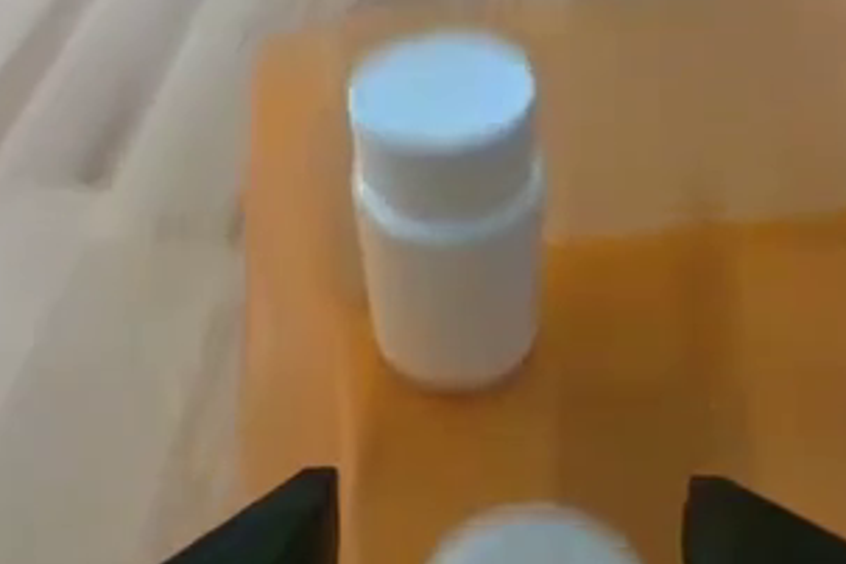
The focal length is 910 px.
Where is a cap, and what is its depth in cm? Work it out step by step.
Position in the image: (445, 82)
Opposite edges: (353, 125), (531, 125)
Apparent size = 531 − 353 = 178 px
True size ≈ 3.3 cm
Depth = focal length × true size / apparent size = 910 × 3.3 / 178 = 16.9 cm
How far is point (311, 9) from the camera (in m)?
0.330
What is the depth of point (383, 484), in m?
0.201
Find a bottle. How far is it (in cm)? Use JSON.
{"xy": [450, 194], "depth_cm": 16.9}
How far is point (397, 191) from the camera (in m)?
0.171
